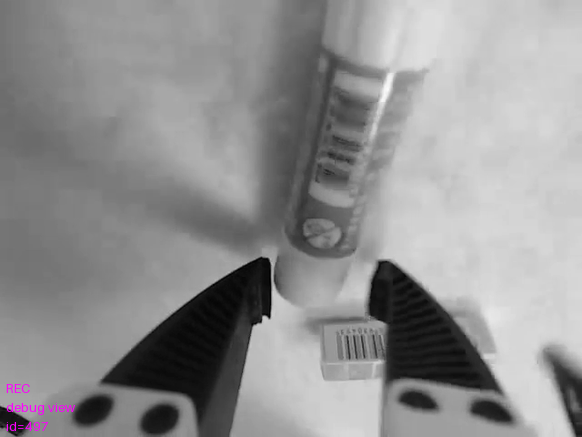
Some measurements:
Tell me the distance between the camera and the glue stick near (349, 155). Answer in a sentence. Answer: Looking through the camera, the glue stick near (349, 155) is about 0.088 meters away.
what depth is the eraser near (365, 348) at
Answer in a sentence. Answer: The distance from the camera to the eraser near (365, 348) is 0.145 meters.
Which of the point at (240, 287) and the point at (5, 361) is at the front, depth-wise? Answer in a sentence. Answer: Of the point at (5, 361) and the point at (240, 287), the one nearer the lens is the point at (240, 287).
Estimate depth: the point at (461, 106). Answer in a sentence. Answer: The point at (461, 106) sits 0.095 meters from the camera.
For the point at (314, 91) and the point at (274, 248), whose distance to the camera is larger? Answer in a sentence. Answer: Out of the point at (314, 91) and the point at (274, 248), the one further from the camera is the point at (274, 248).
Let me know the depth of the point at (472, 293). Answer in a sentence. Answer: The camera depth at the point at (472, 293) is 0.140 meters.
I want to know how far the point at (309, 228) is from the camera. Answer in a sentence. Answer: By my estimate, the point at (309, 228) is 0.102 meters from the camera.
